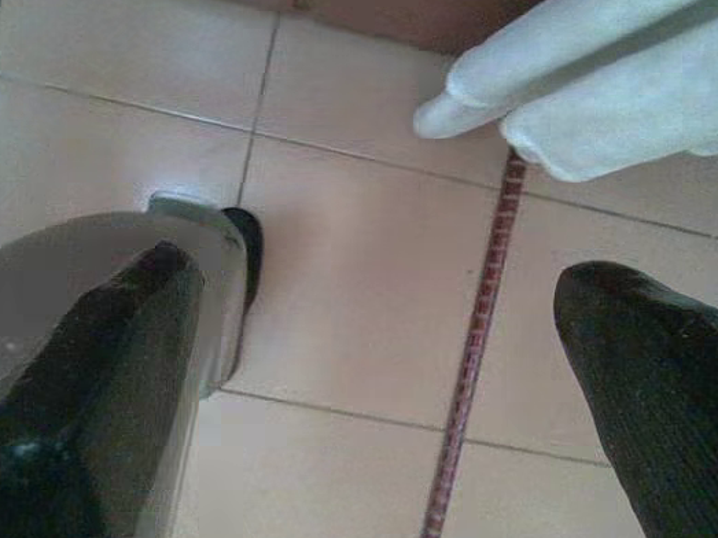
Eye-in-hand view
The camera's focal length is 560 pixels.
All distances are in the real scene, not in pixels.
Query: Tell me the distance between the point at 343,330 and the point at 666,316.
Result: They're about 599 mm apart.
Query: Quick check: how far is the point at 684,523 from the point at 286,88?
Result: Estimated: 609 mm.
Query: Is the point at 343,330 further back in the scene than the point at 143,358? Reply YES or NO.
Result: YES
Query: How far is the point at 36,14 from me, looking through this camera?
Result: Roughly 565 mm from the viewpoint.
